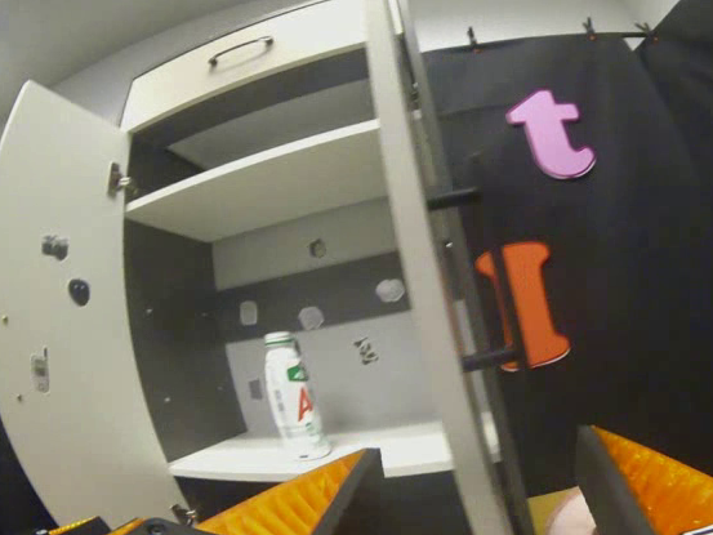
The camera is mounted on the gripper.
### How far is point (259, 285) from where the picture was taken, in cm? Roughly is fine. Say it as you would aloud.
Eighty-two centimetres

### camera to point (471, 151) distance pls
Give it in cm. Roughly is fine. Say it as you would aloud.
Ninety centimetres

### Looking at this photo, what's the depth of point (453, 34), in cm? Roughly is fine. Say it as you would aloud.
One hundred fifty-one centimetres

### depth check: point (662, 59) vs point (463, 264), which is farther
Point (662, 59)

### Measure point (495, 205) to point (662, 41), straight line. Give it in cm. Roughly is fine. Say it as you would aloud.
Eighty centimetres

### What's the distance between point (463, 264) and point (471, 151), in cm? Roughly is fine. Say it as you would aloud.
Sixty-two centimetres

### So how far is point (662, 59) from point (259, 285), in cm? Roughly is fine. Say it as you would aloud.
One hundred twenty-five centimetres

